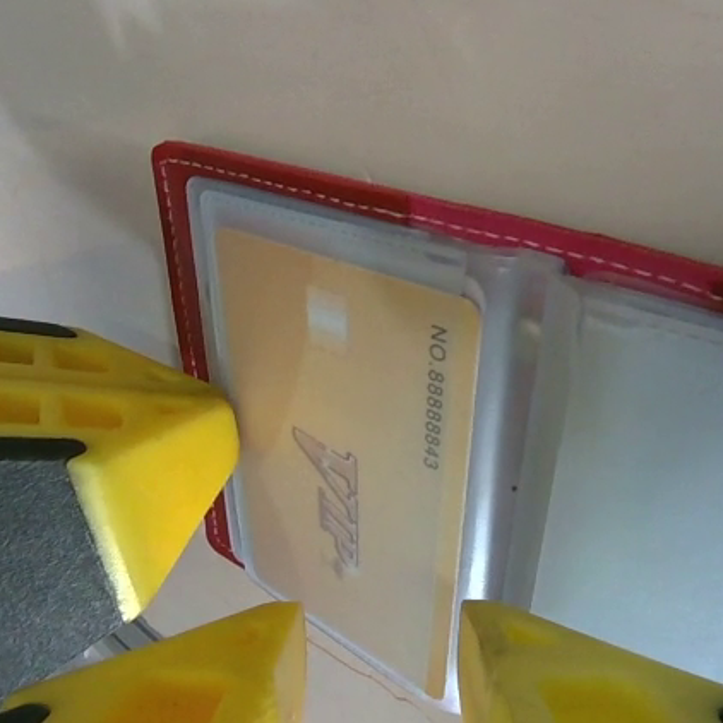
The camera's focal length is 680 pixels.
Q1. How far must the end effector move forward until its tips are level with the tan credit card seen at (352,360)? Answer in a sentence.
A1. The approach depth from the fingertips to the tan credit card seen at (352,360) is about 32 millimetres.

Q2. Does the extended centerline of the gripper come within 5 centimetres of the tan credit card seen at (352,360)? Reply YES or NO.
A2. YES.

